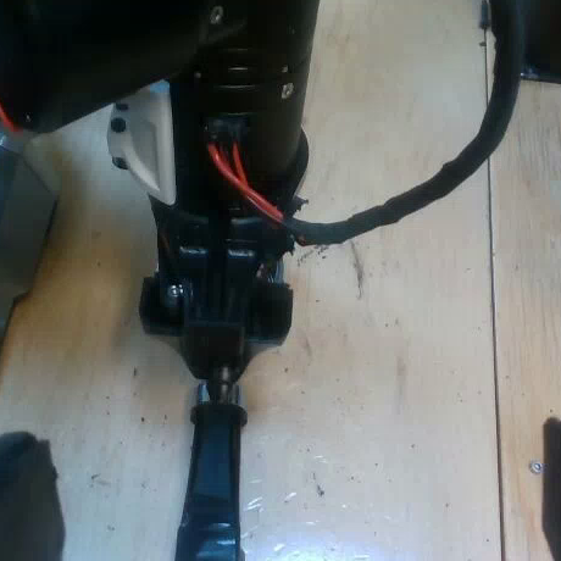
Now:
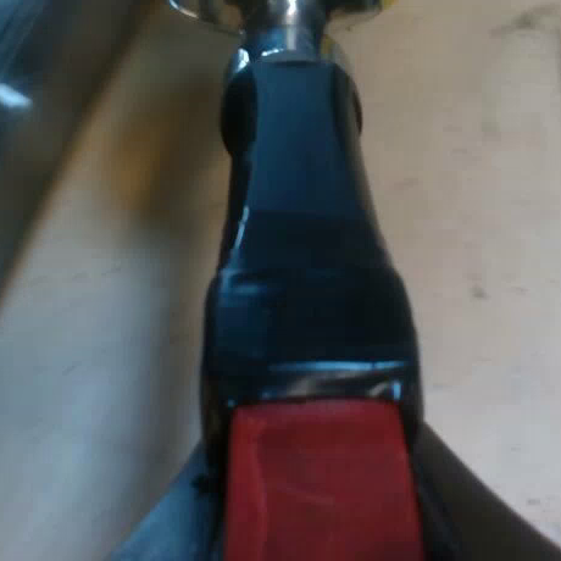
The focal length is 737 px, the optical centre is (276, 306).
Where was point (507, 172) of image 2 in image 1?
[322, 373]
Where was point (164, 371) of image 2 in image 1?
out of view
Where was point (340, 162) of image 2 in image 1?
moved
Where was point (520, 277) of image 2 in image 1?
[349, 462]
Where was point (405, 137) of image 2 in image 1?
hidden
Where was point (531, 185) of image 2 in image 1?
[342, 380]
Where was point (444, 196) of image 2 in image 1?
[276, 409]
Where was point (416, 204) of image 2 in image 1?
[255, 421]
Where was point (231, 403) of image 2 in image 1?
moved
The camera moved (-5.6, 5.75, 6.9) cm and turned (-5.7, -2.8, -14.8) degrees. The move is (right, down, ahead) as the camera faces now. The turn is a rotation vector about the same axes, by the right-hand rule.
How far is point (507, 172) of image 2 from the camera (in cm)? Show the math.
Same point in image 1: (322, 373)
Lens distortion: small
Corrected for the turn = (322, 373) rotated by (5.7, 2.8, 14.8) degrees = (348, 315)
Shift in x = 348 - 507 = -159 px
Pixels from centre = 348 - 276 = 72 px
Depth = (focal length × move right - pixels from centre × move ahead) / shift = (737 × (-5.6) - 72 × 6.9) / (-159) = (-4127.2 - 496.8) / (-159) = -4624 / (-159) = 29.1 cm
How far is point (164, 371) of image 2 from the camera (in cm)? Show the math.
Same point in image 1: out of view, so can't triangulate
Depth ≈ 25.0 cm
